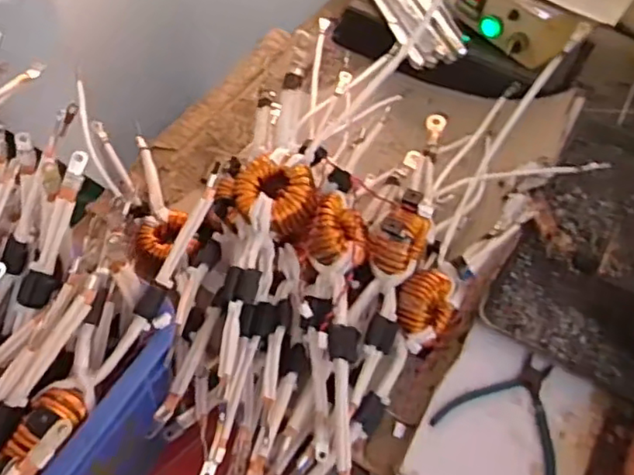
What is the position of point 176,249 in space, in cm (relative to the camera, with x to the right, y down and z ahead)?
(-12.2, 1.0, 52.4)

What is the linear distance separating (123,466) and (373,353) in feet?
0.90

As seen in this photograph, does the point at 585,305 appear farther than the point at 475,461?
Yes

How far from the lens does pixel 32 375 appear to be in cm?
46.5

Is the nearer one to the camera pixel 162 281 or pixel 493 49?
pixel 162 281

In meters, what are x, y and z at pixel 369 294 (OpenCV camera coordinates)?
(0.055, 0.059, 0.625)

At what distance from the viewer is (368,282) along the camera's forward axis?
64.0 cm

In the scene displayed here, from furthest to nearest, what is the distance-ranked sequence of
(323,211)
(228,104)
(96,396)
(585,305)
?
(228,104) > (585,305) > (323,211) > (96,396)

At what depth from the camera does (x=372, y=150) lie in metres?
0.89

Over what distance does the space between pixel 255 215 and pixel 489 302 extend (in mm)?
302

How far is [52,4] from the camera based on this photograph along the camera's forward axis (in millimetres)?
1207

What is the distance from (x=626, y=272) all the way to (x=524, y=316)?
0.12m

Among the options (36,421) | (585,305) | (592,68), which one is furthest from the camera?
(592,68)

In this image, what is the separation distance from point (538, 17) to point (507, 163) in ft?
0.67

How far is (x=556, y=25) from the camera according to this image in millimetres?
813

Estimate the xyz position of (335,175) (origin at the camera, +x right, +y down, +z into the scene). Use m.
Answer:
(0.020, -0.066, 0.638)

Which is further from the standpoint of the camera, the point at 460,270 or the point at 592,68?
the point at 592,68

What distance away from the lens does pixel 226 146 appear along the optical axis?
2.772 ft

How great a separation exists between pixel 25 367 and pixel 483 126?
63.2 centimetres

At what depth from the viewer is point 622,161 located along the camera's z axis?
0.85m

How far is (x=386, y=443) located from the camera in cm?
62.3

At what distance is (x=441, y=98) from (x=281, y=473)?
0.58 m

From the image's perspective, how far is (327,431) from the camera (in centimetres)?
54.3
